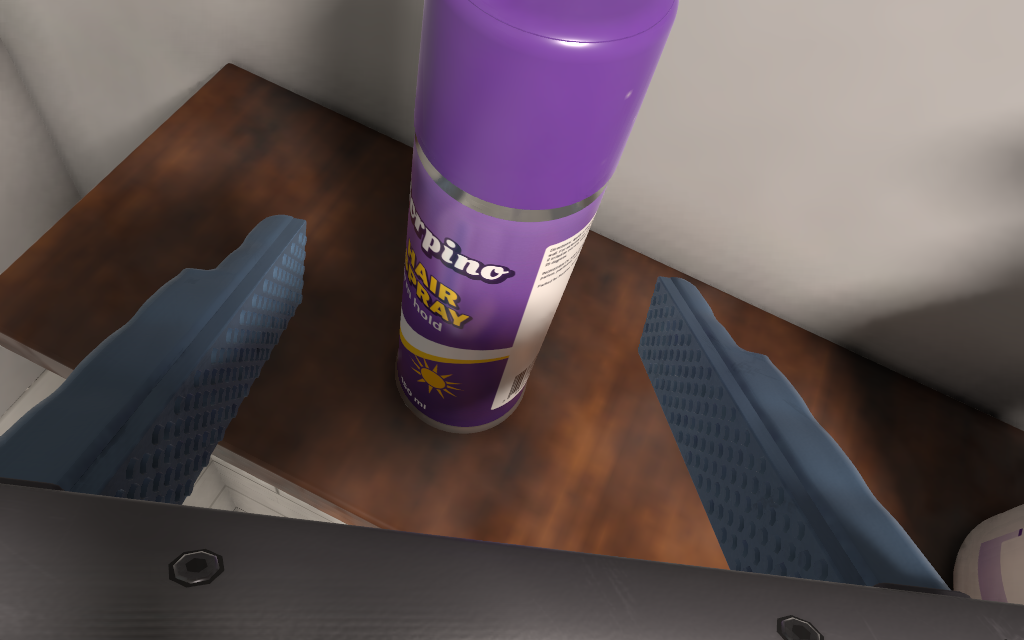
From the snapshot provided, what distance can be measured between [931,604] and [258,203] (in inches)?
10.61

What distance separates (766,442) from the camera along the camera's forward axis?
0.132 metres

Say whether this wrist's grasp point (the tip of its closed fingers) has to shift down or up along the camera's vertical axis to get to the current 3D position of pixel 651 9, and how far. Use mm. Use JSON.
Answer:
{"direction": "up", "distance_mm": 44}

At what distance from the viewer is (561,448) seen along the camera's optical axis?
0.263 m

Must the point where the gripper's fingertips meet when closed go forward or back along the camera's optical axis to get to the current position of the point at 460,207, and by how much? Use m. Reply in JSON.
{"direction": "back", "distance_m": 0.047}

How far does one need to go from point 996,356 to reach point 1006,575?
84mm

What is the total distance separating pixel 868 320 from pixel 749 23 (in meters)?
0.132

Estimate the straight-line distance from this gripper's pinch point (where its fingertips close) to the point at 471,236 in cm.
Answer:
4.2

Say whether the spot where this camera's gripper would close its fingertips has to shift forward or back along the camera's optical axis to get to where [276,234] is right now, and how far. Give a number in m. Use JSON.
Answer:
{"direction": "back", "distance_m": 0.026}

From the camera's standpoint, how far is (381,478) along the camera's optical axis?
0.810 ft

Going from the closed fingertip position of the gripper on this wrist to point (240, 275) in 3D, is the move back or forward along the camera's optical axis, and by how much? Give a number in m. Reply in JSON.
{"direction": "back", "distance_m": 0.052}

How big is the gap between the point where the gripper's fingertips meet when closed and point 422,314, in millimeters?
17

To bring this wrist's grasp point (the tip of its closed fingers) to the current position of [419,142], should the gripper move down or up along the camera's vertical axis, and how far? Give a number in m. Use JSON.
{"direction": "up", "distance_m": 0.029}

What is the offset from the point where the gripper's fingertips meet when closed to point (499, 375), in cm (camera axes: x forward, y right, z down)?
(1.8, 0.5, 2.6)

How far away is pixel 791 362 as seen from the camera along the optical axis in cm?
29.8

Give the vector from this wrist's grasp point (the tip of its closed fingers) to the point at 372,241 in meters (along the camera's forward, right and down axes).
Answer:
(0.087, -0.046, -0.022)

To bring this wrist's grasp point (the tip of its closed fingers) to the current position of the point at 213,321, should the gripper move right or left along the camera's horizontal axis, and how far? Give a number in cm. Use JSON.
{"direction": "left", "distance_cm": 4.6}

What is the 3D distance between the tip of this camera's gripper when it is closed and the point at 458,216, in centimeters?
4.6

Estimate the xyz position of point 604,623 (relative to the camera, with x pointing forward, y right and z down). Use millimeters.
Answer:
(71, 9, 29)

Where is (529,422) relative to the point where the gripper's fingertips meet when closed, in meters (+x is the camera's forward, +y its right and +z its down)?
(0.058, 0.015, 0.045)
